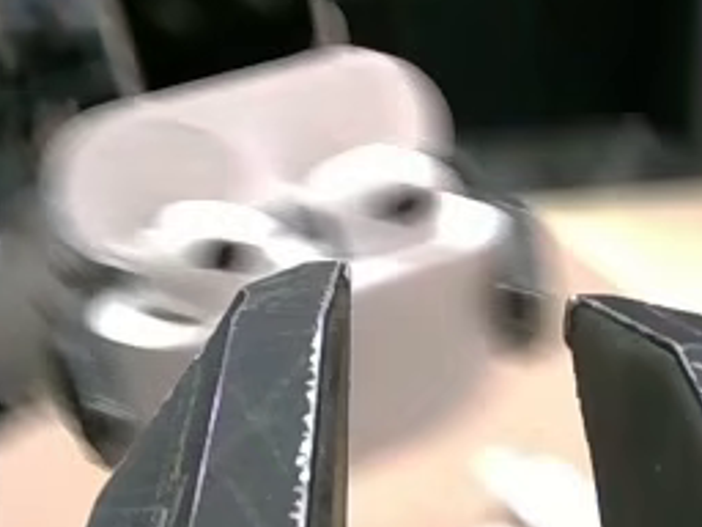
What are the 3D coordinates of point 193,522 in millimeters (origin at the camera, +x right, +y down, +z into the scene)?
(-9, 15, 63)

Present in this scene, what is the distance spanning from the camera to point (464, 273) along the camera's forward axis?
184mm

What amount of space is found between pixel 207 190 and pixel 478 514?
30.0 centimetres

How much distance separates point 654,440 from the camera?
3.07 inches

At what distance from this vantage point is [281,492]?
0.212 ft

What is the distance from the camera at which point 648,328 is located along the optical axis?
0.083m

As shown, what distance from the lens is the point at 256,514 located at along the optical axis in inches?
2.49

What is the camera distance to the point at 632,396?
83mm

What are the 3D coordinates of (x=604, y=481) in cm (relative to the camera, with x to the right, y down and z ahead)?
(2.1, 1.8, 8.9)

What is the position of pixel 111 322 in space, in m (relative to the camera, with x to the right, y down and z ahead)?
(-0.036, 0.009, 0.166)

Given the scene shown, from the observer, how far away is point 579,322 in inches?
3.81

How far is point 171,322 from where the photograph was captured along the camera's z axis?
0.171 m

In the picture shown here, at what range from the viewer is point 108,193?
183 mm
